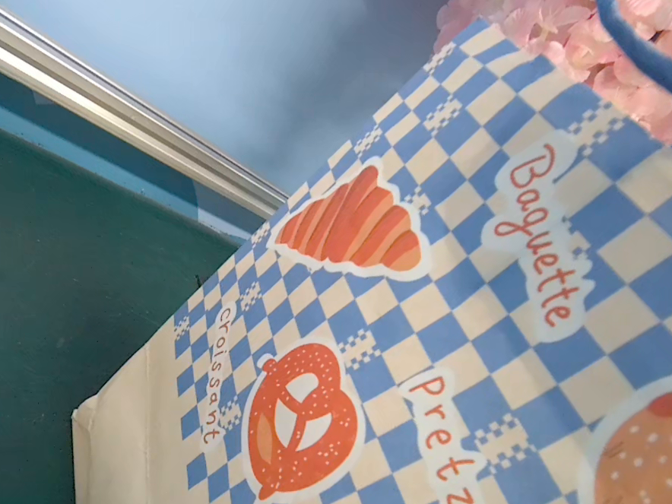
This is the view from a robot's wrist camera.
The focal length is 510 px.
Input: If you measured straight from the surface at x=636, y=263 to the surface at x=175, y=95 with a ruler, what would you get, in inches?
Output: About 18 inches.
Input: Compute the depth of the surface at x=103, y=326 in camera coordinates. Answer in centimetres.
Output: About 34 centimetres.
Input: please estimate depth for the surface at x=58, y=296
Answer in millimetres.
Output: About 324 millimetres.
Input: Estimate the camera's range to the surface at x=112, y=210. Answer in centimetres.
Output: About 44 centimetres.
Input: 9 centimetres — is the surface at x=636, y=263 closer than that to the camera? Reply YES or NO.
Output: NO.
